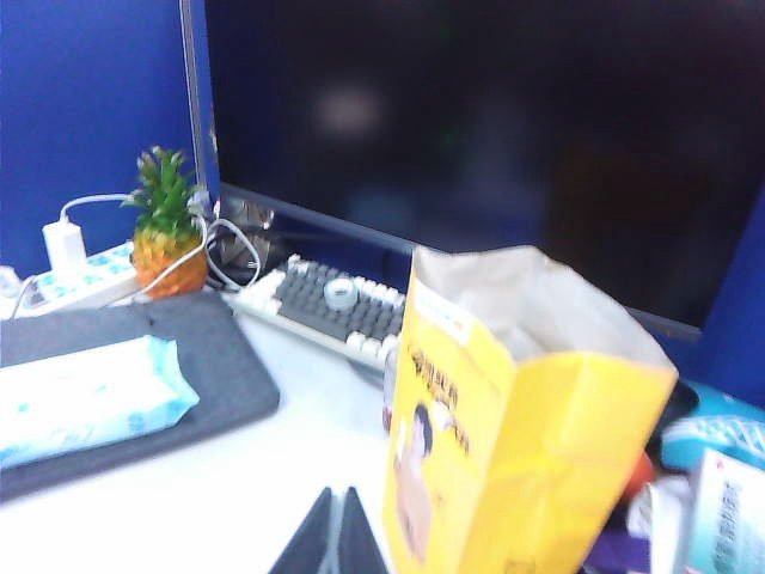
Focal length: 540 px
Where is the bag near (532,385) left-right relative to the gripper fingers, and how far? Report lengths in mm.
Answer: Right 81 mm
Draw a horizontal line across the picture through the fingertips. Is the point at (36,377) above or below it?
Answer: Above
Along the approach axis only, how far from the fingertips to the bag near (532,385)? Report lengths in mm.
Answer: 156 mm
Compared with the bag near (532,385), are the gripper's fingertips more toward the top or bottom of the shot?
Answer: Bottom
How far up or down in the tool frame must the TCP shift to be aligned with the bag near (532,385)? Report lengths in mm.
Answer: Down 113 mm
